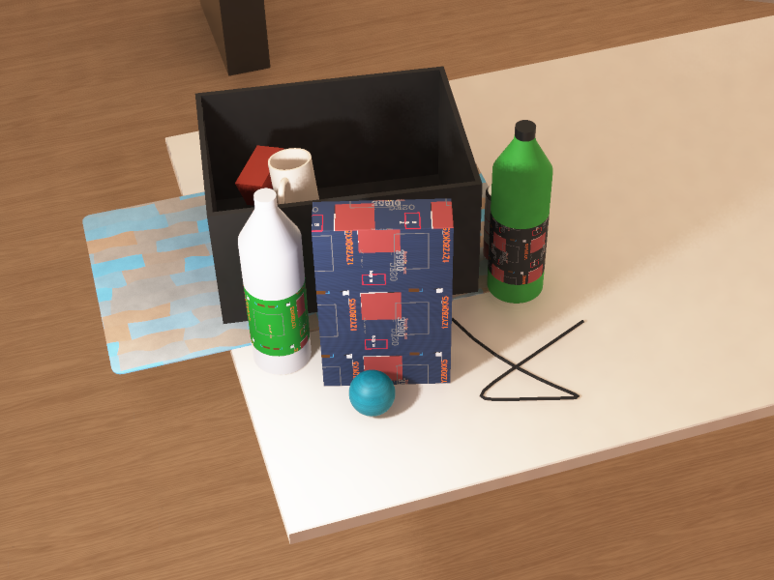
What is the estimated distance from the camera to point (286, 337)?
192.1 centimetres

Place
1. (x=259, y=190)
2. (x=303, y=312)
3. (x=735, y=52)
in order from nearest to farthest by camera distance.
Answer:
(x=259, y=190), (x=303, y=312), (x=735, y=52)

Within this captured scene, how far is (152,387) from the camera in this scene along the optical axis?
306.4 cm

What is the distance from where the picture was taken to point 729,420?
191.1cm

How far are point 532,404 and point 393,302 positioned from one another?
26.6 cm

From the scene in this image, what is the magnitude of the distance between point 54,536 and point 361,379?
3.846 feet

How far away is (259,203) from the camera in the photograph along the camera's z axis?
1778 millimetres

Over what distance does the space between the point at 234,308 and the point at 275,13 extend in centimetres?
232.0

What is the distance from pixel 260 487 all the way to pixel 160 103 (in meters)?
1.430

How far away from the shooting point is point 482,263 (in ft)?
7.005

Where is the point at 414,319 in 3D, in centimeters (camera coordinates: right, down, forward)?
(3.9, 4.1, 186.1)

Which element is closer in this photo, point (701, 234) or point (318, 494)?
point (318, 494)

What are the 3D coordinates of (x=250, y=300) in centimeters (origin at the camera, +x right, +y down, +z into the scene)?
(-19.4, 1.4, 188.4)

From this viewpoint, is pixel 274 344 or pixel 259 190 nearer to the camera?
pixel 259 190

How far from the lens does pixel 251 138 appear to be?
7.138ft

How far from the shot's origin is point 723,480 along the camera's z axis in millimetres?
2842

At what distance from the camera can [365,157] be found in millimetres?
2240
